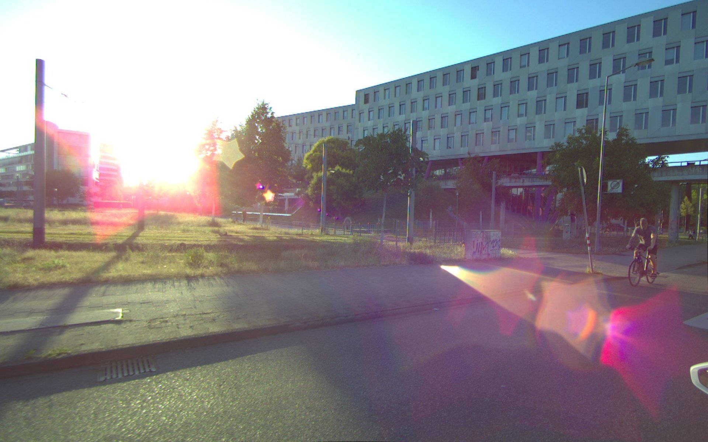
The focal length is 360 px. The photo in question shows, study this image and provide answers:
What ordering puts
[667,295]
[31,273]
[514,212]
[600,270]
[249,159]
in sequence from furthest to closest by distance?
[514,212] > [249,159] > [600,270] > [667,295] > [31,273]

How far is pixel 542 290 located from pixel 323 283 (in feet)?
16.5

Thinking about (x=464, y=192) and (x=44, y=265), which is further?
(x=464, y=192)

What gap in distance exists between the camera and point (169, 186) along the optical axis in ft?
260

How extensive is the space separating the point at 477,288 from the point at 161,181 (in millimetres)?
83168

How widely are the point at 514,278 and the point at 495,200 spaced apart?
1358 inches

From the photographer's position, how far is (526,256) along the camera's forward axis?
13960 millimetres

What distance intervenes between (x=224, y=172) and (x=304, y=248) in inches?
745

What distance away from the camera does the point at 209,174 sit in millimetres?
33649

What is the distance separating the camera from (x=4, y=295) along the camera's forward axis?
17.6 feet

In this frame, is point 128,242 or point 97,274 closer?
point 97,274

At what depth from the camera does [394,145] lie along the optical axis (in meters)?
12.7

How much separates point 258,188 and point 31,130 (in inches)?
736

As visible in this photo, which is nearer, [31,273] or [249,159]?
[31,273]

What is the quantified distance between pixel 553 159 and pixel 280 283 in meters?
24.5

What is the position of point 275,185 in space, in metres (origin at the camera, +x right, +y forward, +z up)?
(-6.81, 30.50, 3.08)

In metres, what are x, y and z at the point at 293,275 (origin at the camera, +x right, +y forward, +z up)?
(-1.40, 8.03, -1.10)

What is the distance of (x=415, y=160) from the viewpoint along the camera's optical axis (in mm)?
13954

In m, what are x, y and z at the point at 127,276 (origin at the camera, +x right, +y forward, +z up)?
(-4.38, 6.95, -0.97)

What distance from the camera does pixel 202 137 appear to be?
34.0 metres

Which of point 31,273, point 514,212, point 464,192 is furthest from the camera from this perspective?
point 514,212

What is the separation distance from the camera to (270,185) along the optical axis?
29.8 meters

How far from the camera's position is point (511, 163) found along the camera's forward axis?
63.5 metres
